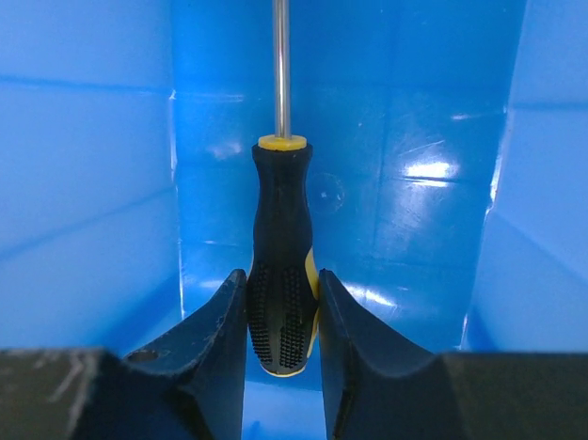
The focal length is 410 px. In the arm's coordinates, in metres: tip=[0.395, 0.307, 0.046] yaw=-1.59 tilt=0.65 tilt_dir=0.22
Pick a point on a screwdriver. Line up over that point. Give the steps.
Screwdriver: at (284, 277)
Going straight down, the gripper lands at: (285, 277)
Error right in the picture ≈ 0.004 m
Error up in the picture ≈ 0.008 m
Picture right, in the arm's axes = (cos(yaw), sin(yaw)) = (cos(-1.59), sin(-1.59)) = (-0.019, -1.000)
Picture up, in the arm's axes = (-sin(yaw), cos(yaw)) = (1.000, -0.019)
Move = error right · picture right + error up · picture up = 0.004 · (-0.019, -1.000) + 0.008 · (1.000, -0.019) = (0.008, -0.004) m
Goal = tip + move = (0.395, 0.307) + (0.008, -0.004) = (0.403, 0.303) m
Distance to move = √(0.008² + (-0.004)²) = 0.009 m
Lined up to begin with (within 0.02 m)? 0.009 < 0.02, so yes
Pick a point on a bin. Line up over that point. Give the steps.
Bin: at (492, 112)
Going straight down, the gripper lands at: (285, 277)
Error right in the picture ≈ 0.071 m
Error up in the picture ≈ 0.058 m
Picture right, in the arm's axes = (cos(yaw), sin(yaw)) = (cos(-1.59), sin(-1.59)) = (-0.019, -1.000)
Picture up, in the arm's axes = (-sin(yaw), cos(yaw)) = (1.000, -0.019)
Move = error right · picture right + error up · picture up = 0.071 · (-0.019, -1.000) + 0.058 · (1.000, -0.019) = (0.057, -0.072) m
Goal = tip + move = (0.395, 0.307) + (0.057, -0.072) = (0.452, 0.235) m
Distance to move = √(0.057² + (-0.072)²) = 0.092 m
Lined up to begin with (within 0.02 m)? 0.092 ≥ 0.02, so no
